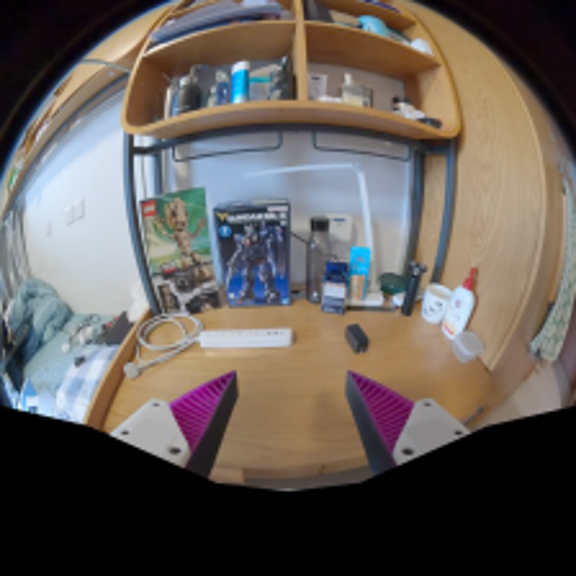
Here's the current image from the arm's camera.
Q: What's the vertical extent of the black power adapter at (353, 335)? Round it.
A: 4 cm.
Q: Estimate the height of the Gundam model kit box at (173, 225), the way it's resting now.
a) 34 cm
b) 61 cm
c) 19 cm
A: a
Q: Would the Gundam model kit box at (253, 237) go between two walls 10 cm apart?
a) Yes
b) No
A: b
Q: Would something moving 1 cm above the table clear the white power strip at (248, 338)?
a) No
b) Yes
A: a
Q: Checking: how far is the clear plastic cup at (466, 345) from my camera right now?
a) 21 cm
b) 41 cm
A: b
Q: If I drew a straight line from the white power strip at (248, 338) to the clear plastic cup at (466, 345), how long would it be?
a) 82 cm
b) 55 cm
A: b
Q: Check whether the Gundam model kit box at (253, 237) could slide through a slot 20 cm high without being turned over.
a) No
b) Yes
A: a
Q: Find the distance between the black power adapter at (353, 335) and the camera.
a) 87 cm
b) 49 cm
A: b
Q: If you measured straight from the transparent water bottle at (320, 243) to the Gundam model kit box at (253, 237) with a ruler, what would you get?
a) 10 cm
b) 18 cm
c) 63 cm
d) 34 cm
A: b
